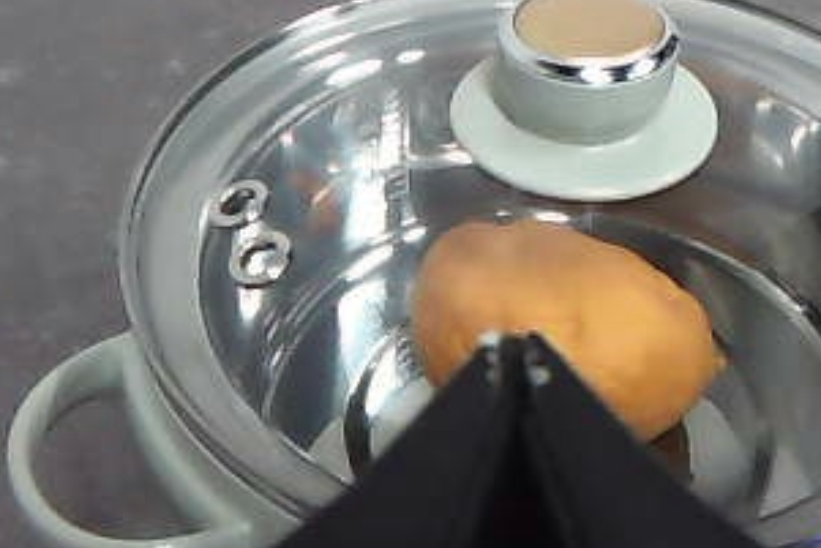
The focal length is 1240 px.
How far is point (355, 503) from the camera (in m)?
0.093
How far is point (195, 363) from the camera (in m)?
0.292
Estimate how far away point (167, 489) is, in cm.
29.2
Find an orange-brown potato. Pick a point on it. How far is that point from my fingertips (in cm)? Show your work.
Where the fingertips would meet: at (514, 377), depth ≈ 13.3 cm
Orange-brown potato: at (636, 336), depth ≈ 31.9 cm
Ahead = object depth − fingertip depth = 31.9 − 13.3 = 18.6 cm
Right of the fingertips ≈ 3.2 cm
Down from the fingertips ≈ 2.7 cm
Distance = √(ahead² + right² + down²) = √(18.6² + 3.2² + 2.7²) = 19.1 cm
